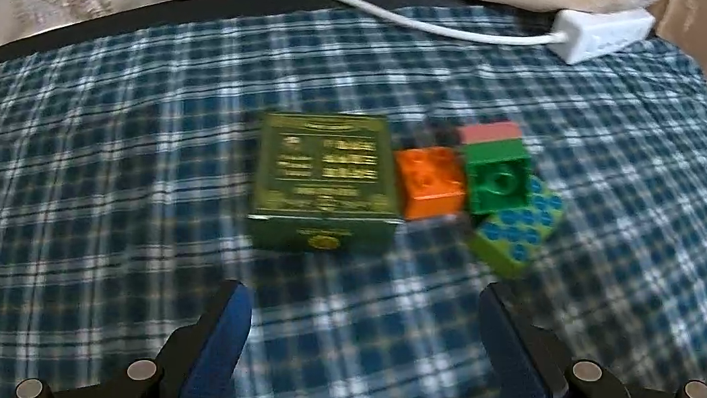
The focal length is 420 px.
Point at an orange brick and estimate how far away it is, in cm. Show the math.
Location: (431, 183)
Endpoints: (427, 148), (436, 216)
Size in pixels = sqrt((436 - 427)^2 + (216 - 148)^2) = 69 px
True size ≈ 3.6 cm
Depth = focal length * true size / size in pixels = 420 * 3.6 / 69 = 21.9 cm
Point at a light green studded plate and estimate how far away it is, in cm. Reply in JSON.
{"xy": [522, 234], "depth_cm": 19.7}
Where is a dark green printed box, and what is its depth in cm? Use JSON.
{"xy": [324, 183], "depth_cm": 18.4}
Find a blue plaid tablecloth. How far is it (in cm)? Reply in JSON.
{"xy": [105, 193], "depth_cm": 20.0}
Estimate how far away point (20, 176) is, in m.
0.197
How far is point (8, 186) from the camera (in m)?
0.190
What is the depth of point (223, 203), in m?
0.206
